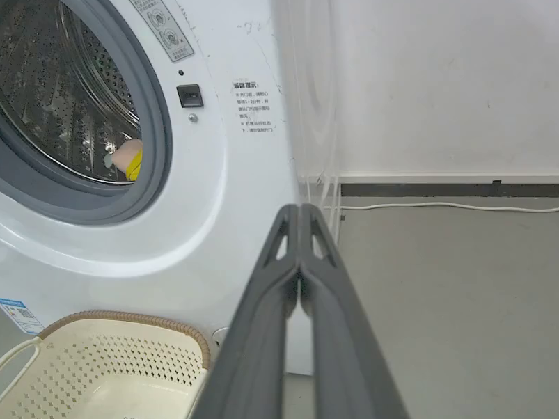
Prompt: Taking depth into account, what's the distance between the spot at pixel [470, 95] and the spot at pixel [551, 88]? Spell it out.
Response: Sixteen centimetres.

Prompt: Is the spot at pixel [154, 228] more remote from the camera than the spot at pixel [429, 9]? Yes or no?
Response: No.

Prompt: How far away from the viewer does the spot at pixel [534, 333] sit? Spell it out.
Response: Fifty-eight centimetres.

Prompt: Compared with the spot at pixel [509, 323], is the spot at pixel [551, 88] farther from the camera? Yes or no?
Response: Yes.

